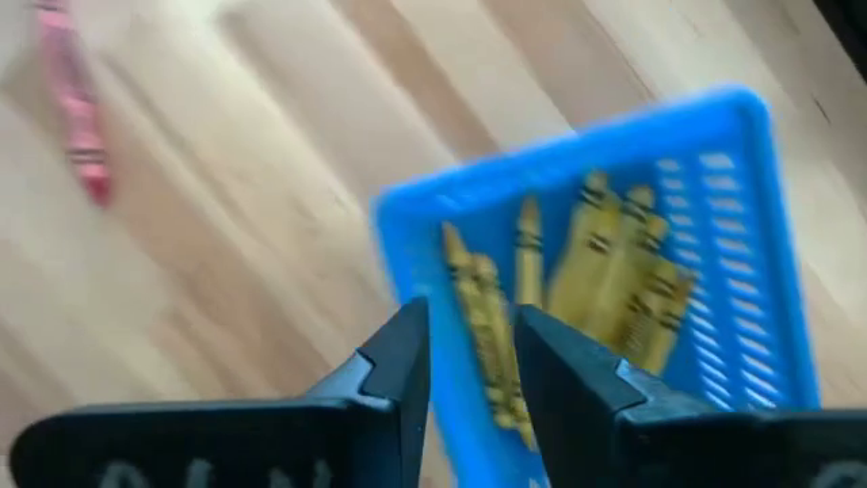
(1) Is the yellow crayon near (458, 258) within a radius of 3.5 in around the gripper fingertips?
Solution: Yes.
(2) Is the pink-red crayon near (58, 39) within a radius of 10 in around the gripper fingertips?
Solution: Yes.
